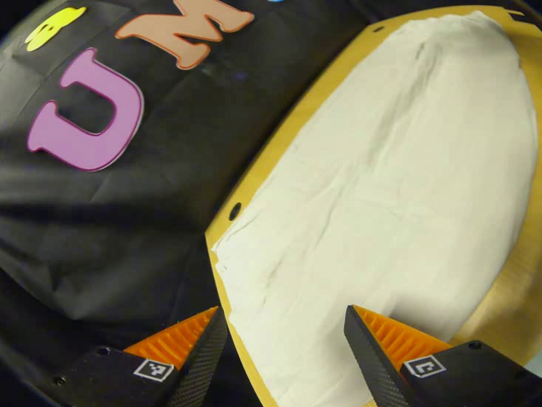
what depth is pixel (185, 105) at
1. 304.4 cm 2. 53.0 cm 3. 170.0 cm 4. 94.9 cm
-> 2.
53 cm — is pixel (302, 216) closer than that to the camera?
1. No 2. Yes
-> 2.
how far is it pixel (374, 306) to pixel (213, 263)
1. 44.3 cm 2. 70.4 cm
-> 1.
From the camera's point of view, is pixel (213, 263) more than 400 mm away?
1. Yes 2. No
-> 1.
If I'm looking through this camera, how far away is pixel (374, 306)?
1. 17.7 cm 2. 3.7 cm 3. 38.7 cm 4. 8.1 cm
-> 1.
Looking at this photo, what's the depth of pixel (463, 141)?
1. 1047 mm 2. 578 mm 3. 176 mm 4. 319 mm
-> 3.
